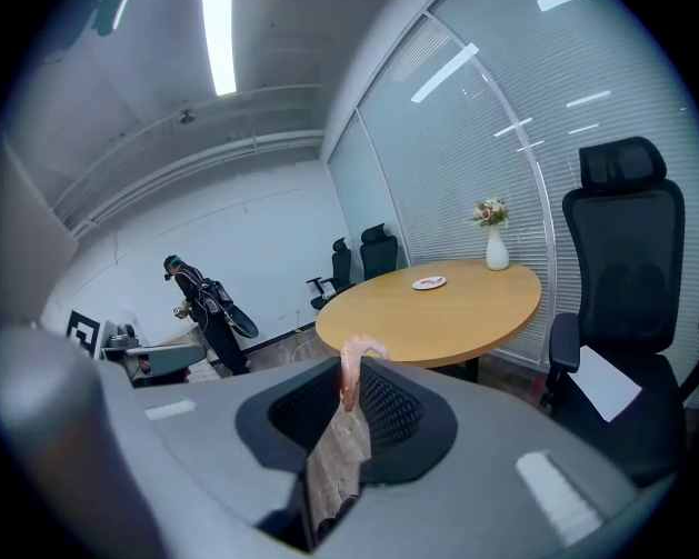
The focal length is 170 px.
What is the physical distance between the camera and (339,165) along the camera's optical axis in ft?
6.141

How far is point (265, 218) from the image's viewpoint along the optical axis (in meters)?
2.136

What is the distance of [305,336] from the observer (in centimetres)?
222.5

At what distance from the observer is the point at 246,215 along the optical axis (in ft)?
6.719

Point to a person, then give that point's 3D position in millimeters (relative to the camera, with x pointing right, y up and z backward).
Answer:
(205, 305), at (-1520, -275, -1440)

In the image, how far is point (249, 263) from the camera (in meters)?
2.117

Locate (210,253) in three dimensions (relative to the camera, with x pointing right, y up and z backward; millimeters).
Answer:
(-1933, 348, -1931)

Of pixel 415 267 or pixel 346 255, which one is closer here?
pixel 415 267

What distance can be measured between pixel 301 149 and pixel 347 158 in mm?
1131

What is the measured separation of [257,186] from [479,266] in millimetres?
2722

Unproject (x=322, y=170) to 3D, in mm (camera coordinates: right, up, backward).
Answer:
(-415, 1680, -2294)

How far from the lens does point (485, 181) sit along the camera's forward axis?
2.089 ft

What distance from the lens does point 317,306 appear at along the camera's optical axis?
203.6cm

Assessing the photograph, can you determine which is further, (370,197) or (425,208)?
(370,197)

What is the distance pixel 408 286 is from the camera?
770 millimetres

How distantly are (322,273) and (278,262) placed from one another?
652mm

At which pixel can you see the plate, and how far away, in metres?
(429, 282), 0.699 metres

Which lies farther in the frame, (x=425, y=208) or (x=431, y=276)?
(x=425, y=208)

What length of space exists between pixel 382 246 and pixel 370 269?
0.949 feet

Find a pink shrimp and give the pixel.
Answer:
(352, 371)
